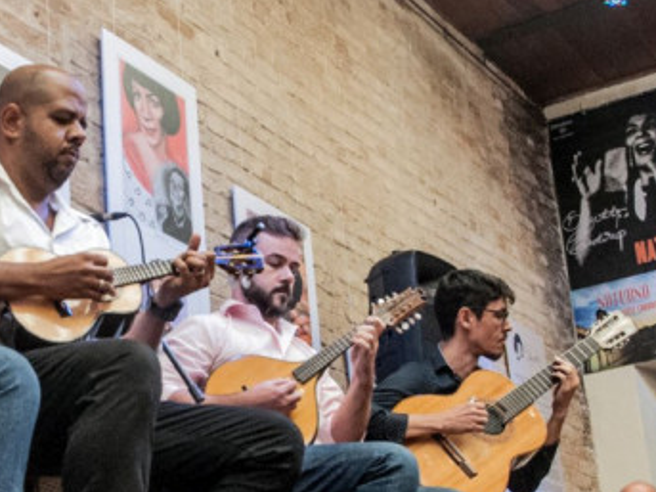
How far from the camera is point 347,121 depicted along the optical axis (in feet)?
23.1

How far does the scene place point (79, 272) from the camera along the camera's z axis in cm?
286

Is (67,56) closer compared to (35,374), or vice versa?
(35,374)

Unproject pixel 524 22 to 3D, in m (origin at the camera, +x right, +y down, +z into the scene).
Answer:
(1.13, -1.29, 8.69)

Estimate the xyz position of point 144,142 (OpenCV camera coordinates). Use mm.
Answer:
(-654, -370, 5205)

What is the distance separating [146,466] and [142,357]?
0.20 metres

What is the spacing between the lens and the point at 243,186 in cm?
590

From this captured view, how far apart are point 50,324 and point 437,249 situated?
488cm

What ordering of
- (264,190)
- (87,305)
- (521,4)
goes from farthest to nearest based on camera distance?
(521,4) → (264,190) → (87,305)

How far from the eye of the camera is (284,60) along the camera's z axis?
658 centimetres

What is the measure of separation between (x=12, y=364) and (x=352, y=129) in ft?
15.7

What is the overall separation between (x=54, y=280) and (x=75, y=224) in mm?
477

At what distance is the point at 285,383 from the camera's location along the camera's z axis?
3.73 m

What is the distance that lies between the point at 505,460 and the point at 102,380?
216 centimetres

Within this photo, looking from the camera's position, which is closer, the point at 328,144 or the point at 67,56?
the point at 67,56

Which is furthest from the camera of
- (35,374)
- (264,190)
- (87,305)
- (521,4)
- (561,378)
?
(521,4)

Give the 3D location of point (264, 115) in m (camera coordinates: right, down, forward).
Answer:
(-0.27, -0.55, 6.26)

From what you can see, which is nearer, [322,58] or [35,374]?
[35,374]

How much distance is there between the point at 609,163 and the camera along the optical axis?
922 centimetres

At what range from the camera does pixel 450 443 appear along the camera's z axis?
438 cm

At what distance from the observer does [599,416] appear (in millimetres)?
8750

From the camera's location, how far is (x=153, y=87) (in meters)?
5.38

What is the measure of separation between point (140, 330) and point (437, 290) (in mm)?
1774
